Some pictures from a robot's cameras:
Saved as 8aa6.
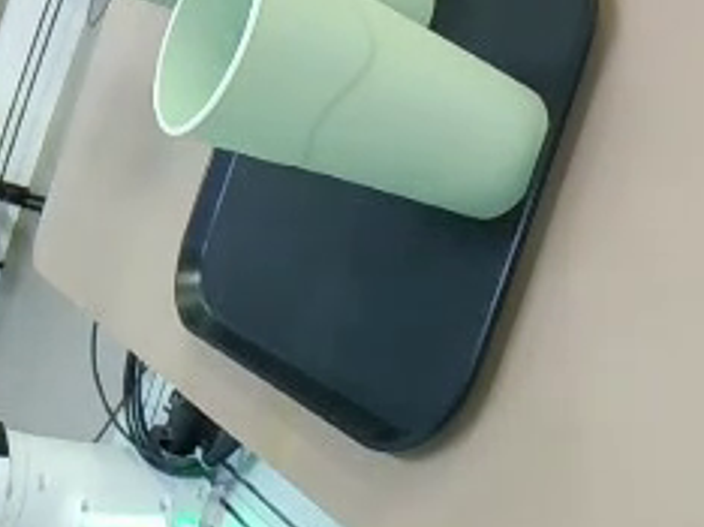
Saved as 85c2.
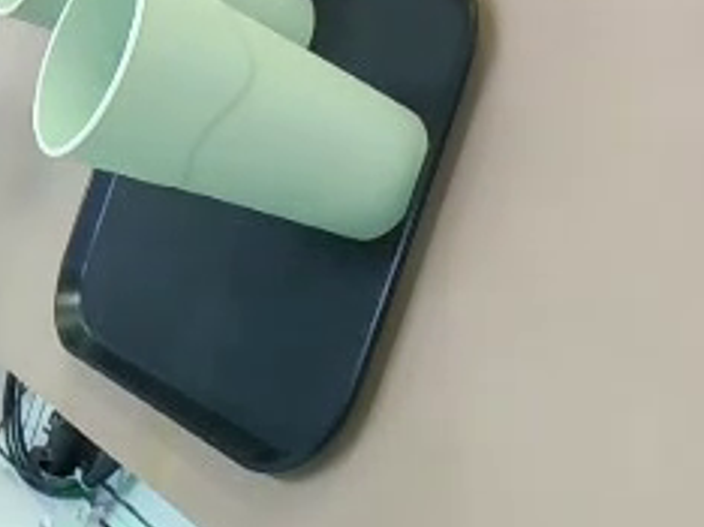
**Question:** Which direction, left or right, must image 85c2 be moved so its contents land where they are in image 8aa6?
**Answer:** Right

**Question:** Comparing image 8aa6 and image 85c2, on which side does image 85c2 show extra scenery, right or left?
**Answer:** Right

